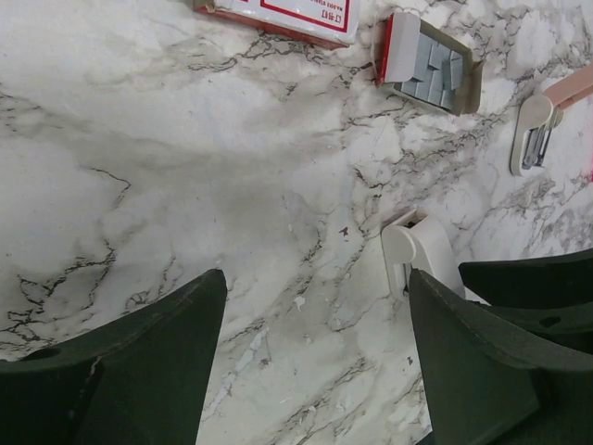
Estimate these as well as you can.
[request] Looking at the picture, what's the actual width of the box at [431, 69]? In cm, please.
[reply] 4.2
